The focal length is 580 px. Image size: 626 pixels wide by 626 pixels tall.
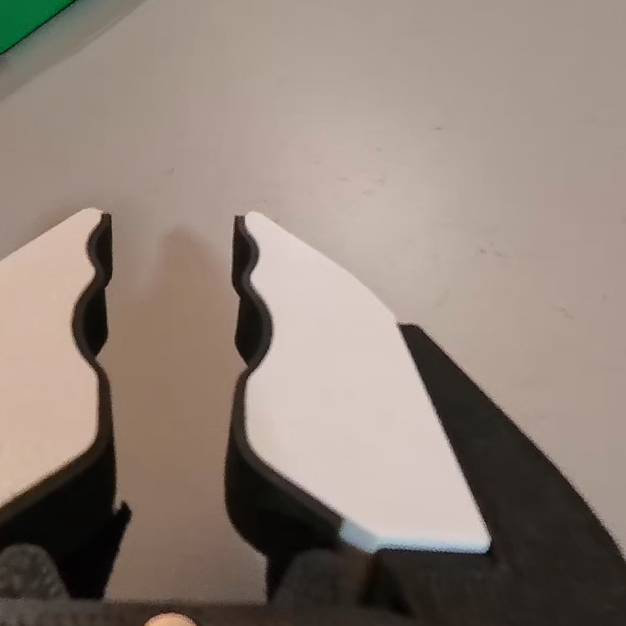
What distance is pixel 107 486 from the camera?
0.243 feet

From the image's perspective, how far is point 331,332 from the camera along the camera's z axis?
9.7 centimetres

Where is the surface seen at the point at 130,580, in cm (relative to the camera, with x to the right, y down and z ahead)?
(-5.6, 7.9, 17.3)

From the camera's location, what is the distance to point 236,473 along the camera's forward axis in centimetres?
7.9

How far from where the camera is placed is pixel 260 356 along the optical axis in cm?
9.8

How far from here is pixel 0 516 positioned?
2.41 inches

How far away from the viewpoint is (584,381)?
17.4 cm

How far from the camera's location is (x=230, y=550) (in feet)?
0.561

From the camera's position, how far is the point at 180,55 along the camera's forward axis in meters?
0.332

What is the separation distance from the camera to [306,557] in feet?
0.216
